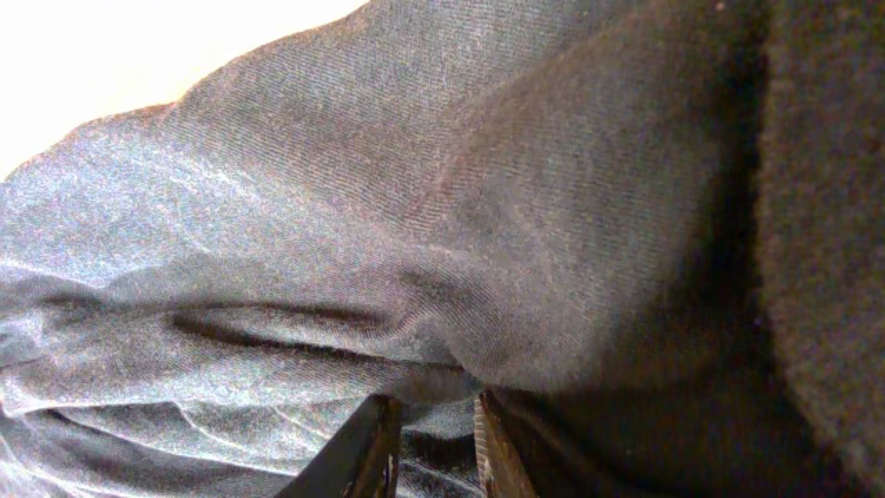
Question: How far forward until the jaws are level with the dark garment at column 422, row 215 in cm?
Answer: 0.6 centimetres

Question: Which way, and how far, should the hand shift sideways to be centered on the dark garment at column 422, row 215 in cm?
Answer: Left 0.3 centimetres

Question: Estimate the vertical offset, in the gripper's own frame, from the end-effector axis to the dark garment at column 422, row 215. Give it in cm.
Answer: Up 4.2 centimetres

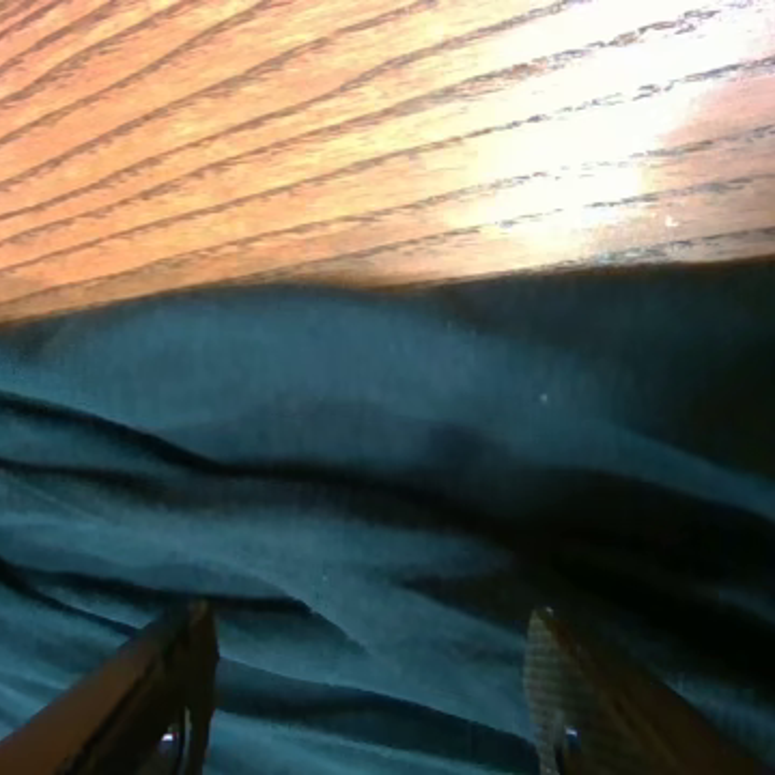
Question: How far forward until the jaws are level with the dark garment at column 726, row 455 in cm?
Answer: 3.7 centimetres

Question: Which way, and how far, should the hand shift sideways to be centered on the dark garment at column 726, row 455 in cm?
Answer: Right 6.4 centimetres

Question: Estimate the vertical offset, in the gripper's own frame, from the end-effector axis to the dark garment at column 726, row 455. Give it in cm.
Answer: Up 0.8 centimetres

